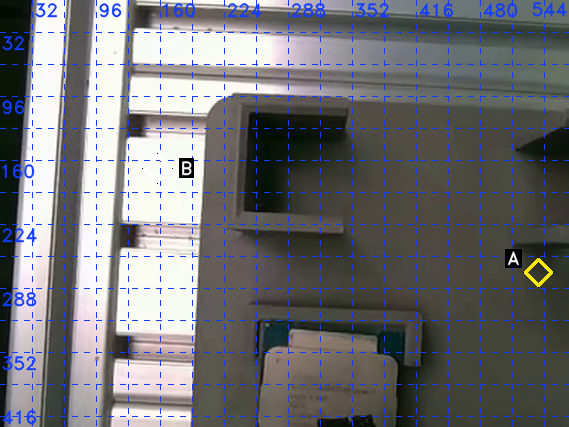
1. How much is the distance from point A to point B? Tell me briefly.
Straight-line distance, point A to point B: 14.0 cm.
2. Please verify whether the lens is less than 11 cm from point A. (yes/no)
no
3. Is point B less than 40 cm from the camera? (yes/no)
yes
